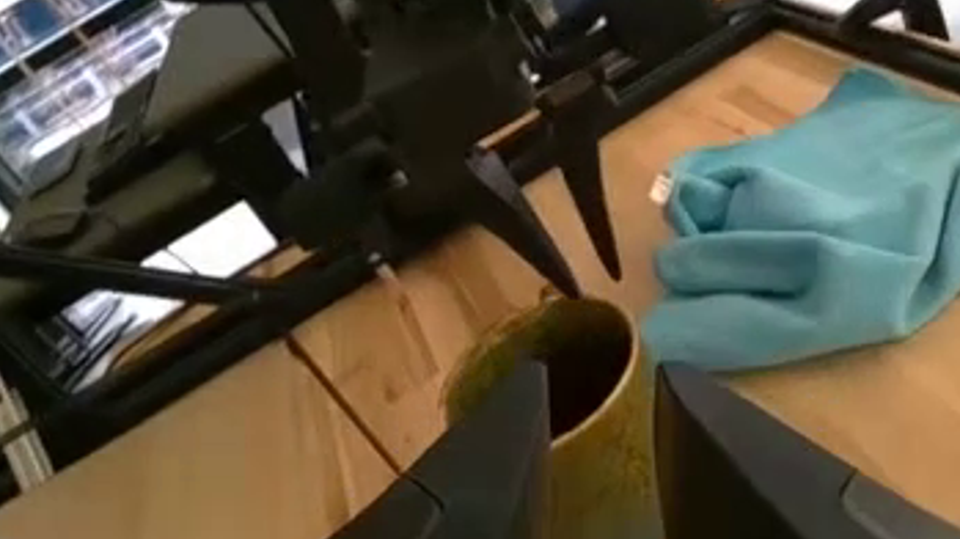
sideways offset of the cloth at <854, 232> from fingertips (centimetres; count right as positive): 17
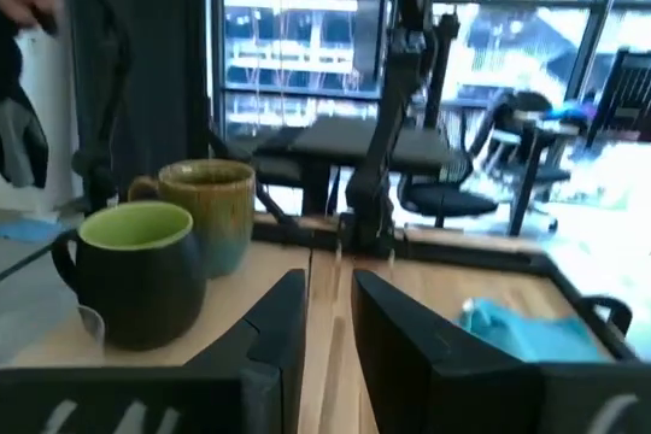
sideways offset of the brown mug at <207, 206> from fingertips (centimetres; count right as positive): -10
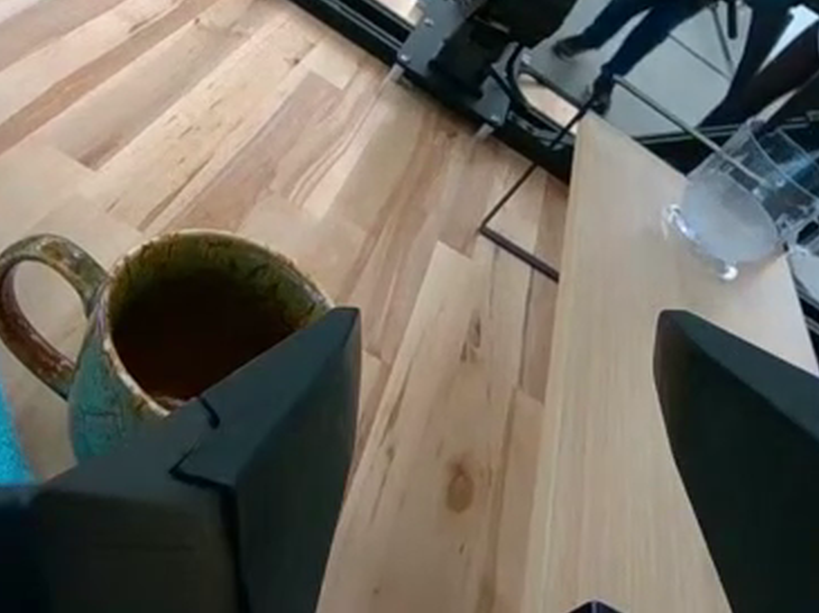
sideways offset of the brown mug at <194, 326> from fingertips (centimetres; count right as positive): -13
